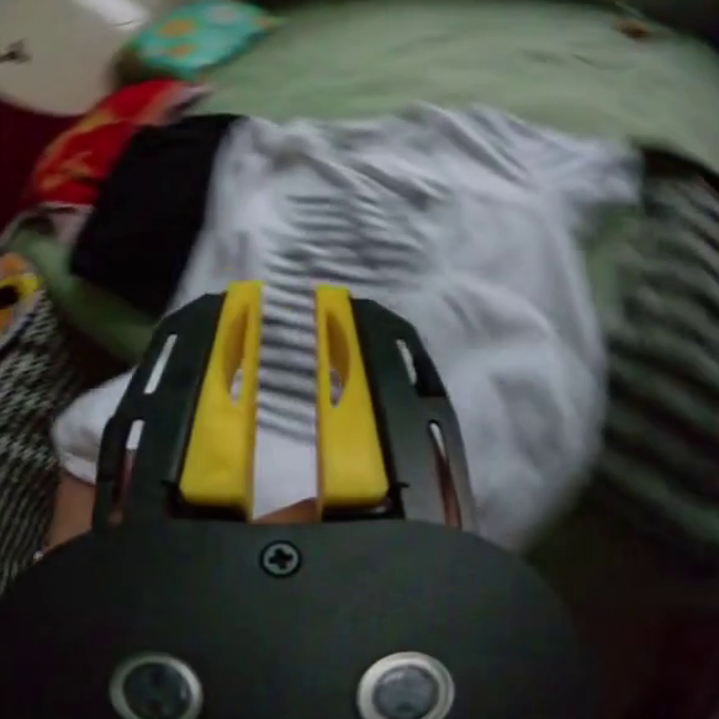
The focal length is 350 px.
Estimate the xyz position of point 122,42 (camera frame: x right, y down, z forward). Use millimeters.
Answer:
(-798, -1101, 661)

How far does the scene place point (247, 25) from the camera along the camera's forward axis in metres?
0.793

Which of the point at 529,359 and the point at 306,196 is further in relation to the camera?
the point at 306,196

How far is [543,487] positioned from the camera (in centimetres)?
30.0

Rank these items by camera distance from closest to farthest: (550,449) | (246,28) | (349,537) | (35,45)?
(349,537)
(550,449)
(35,45)
(246,28)

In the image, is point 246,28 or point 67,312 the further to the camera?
point 246,28

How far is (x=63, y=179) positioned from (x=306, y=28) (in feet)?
3.098

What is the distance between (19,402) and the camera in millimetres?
578

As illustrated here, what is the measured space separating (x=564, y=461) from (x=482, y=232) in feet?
0.928

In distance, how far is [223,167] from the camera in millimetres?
485

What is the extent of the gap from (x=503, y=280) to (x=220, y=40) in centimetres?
119.8

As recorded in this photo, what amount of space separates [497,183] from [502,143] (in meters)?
0.085

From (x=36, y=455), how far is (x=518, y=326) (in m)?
1.118

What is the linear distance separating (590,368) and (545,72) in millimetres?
670

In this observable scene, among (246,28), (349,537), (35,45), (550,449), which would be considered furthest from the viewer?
(246,28)

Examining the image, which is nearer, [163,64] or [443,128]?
[443,128]

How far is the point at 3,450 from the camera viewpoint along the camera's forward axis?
56.3 centimetres

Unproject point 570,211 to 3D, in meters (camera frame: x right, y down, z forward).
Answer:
(0.294, -0.181, 0.396)

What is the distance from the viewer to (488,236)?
1.340 feet

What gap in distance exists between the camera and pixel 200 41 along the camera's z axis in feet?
2.344

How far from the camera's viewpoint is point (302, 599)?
46mm

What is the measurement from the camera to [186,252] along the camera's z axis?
1.559ft

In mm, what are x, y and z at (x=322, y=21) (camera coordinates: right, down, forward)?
(-70, -1157, 814)
